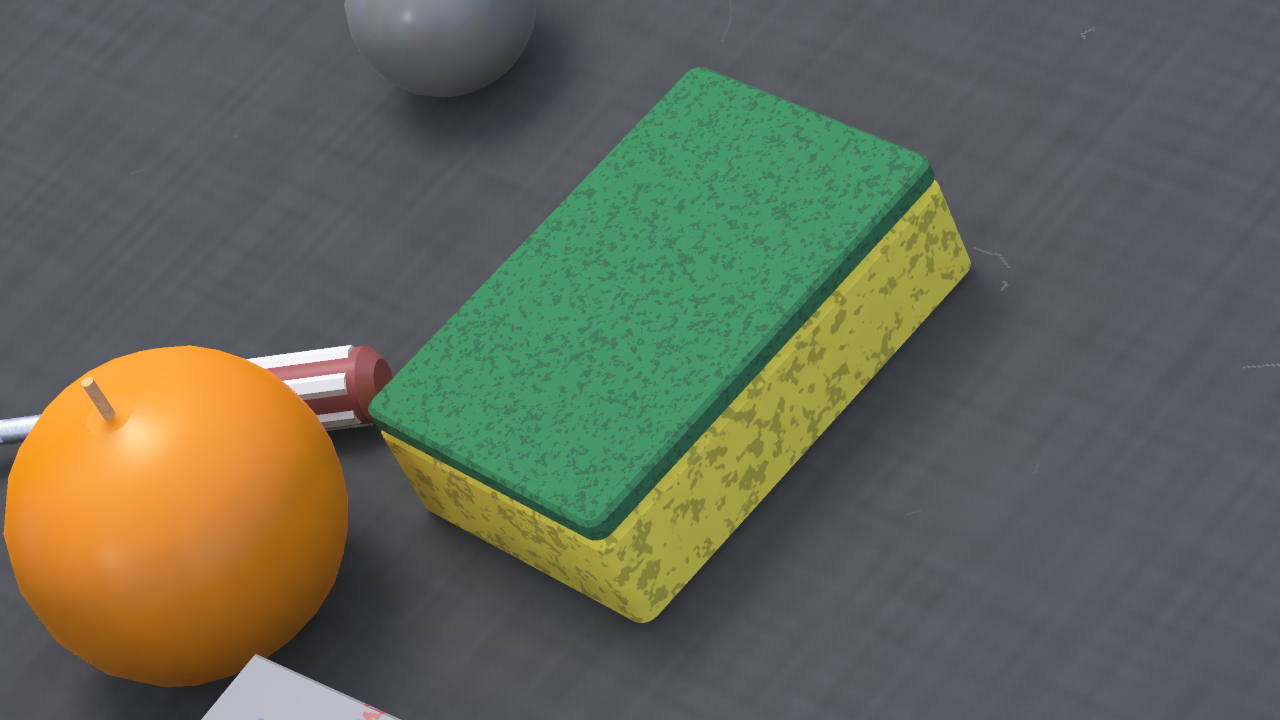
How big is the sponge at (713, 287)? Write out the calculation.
Actual size: about 11.1 cm
Opposite edges: (485, 540), (856, 129)
Apparent size = sqrt((856 - 485)^2 + (540 - 129)^2) = 554 px
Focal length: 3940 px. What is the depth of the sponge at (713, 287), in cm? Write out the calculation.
Distance from the camera = focal length * actual size / apparent size = 3940 * 11.1 / 554 = 78.9 cm
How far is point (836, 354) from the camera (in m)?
0.774
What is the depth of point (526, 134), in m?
0.873
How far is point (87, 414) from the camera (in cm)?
76.5
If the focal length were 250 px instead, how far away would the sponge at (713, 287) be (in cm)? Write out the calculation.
Distance from the camera = focal length * actual size / apparent size = 250 * 11.1 / 554 = 5.0 cm
